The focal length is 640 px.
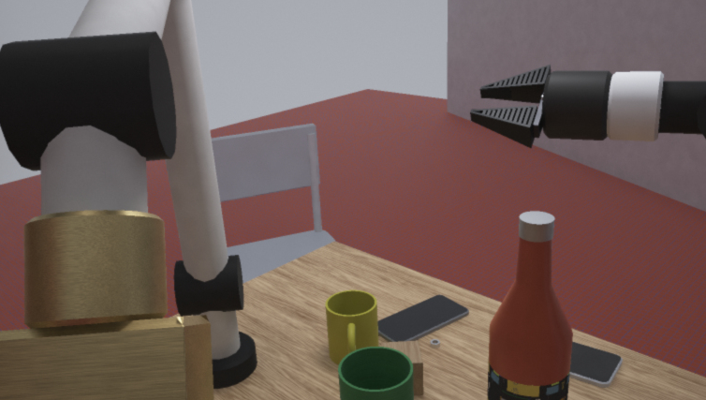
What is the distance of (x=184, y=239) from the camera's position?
78.5cm

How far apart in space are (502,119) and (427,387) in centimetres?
37.4

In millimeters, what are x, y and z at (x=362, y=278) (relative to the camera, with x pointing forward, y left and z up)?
(1115, -17, -138)

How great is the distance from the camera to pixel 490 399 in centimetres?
62.9

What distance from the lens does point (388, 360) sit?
75.8cm

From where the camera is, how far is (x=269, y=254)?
6.980ft

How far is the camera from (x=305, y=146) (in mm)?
2171

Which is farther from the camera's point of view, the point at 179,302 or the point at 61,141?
the point at 179,302

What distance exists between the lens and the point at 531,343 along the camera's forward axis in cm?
57.3

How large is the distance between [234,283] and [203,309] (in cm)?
5.5

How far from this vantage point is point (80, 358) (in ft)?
1.046

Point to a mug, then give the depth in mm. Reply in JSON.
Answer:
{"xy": [351, 325], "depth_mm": 840}

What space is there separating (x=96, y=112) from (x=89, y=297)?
97 mm

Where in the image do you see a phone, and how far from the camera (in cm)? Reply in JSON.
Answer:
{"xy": [420, 319], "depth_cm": 96.4}

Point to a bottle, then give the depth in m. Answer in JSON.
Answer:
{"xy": [530, 341], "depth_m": 0.574}

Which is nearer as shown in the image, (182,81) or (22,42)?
(22,42)

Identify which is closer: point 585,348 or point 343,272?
point 585,348

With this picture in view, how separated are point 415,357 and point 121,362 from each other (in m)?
0.537

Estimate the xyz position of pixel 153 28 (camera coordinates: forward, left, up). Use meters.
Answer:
(0.441, 0.139, 0.119)

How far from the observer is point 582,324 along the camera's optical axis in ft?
8.093
